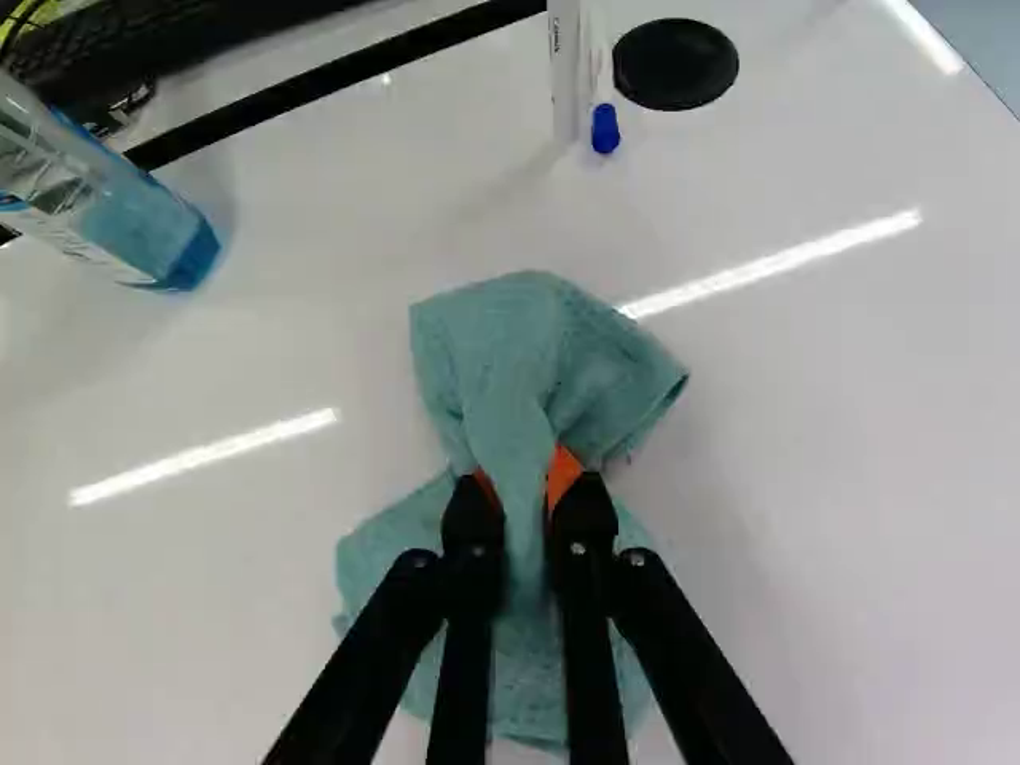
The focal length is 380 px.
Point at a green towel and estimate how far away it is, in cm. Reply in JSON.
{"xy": [526, 359], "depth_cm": 14.2}
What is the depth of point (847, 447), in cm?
19.7
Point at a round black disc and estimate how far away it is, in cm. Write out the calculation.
Location: (678, 66)
Opposite edges: (612, 64), (738, 64)
Span in the image = 738 - 612 = 126 px
Actual span ≈ 8.7 cm
Depth = focal length · actual span / span in the image = 380 · 8.7 / 126 = 26.2 cm
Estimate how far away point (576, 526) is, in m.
0.115
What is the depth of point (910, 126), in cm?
23.6
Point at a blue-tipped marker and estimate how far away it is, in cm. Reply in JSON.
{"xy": [604, 129], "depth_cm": 24.7}
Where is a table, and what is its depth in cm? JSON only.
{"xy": [209, 623], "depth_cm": 21.1}
